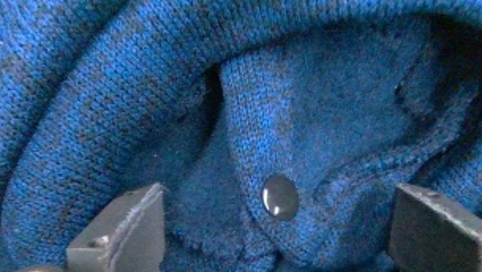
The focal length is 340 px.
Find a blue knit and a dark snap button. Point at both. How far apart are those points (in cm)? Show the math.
Blue knit: pixel (354, 95), depth ≈ 11.2 cm
Dark snap button: pixel (280, 198), depth ≈ 10.5 cm
Difference in the image plane ≈ 4.2 cm
Depth difference = 11.2 - 10.5 = 0.7 cm
Total distance = sqrt(difference in the image plane^2 + depth difference^2) = sqrt(4.2^2 + 0.7^2) = 4.3 cm
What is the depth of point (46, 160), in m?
0.088
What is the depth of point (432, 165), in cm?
10.7
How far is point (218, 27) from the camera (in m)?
0.088
